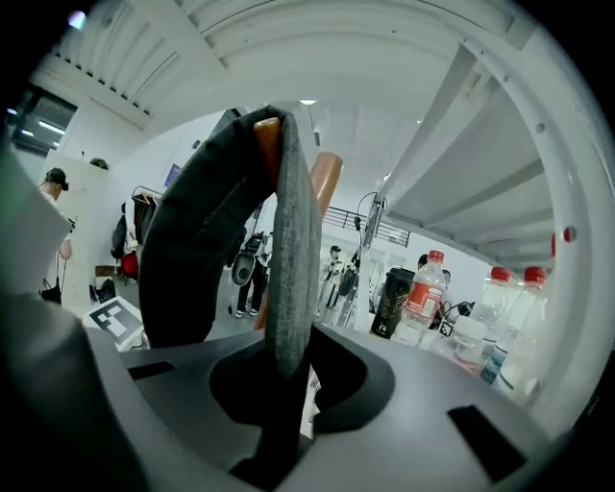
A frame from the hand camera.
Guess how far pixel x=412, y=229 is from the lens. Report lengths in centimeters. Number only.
51.2
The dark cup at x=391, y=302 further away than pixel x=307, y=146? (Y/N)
N
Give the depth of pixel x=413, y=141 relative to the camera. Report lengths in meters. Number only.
0.222
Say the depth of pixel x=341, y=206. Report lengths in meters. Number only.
5.457
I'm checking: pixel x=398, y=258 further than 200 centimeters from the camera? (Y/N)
Y
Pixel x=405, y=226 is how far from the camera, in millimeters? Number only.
513
